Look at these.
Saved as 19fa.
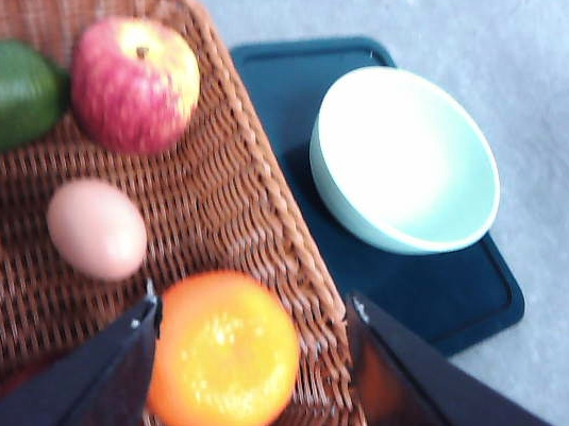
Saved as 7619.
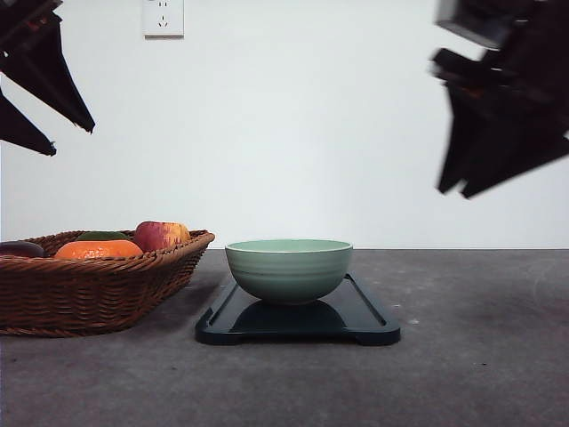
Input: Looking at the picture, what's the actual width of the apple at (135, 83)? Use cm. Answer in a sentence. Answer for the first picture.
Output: In reality, the apple at (135, 83) is 6.9 cm wide.
